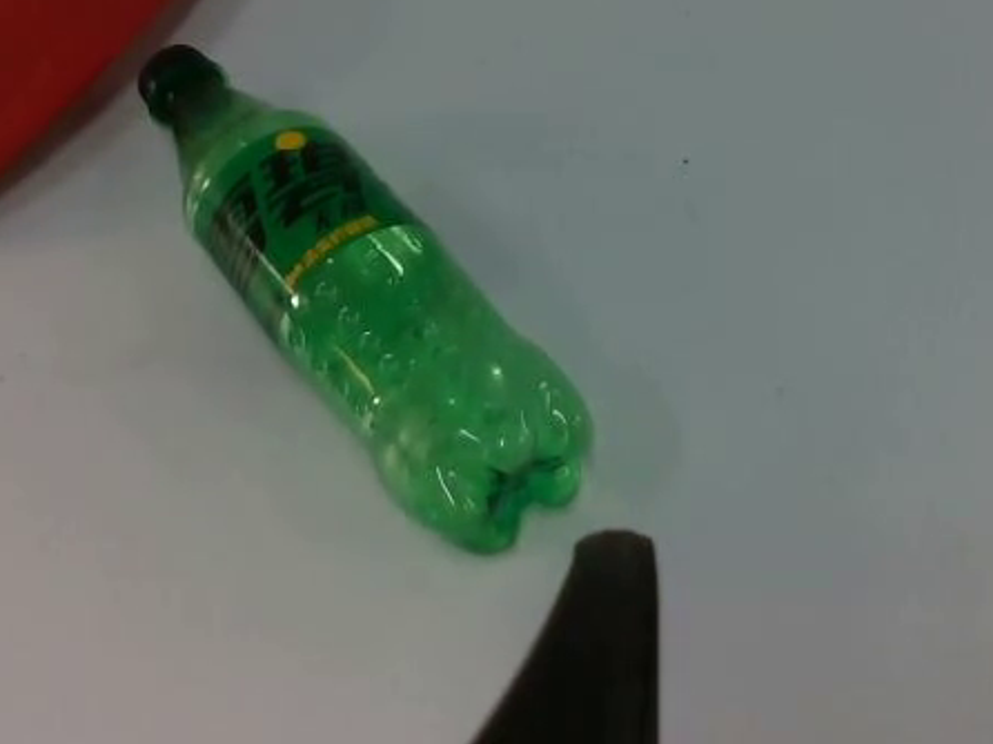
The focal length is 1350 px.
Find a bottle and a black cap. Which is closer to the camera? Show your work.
Bottle: at (473, 424), depth ≈ 40.8 cm
Black cap: at (181, 70), depth ≈ 52.0 cm
Depths: 40.8 < 52.0
Closer: bottle
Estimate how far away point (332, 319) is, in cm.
43.1
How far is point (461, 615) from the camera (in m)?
0.41
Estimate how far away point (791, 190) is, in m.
0.52
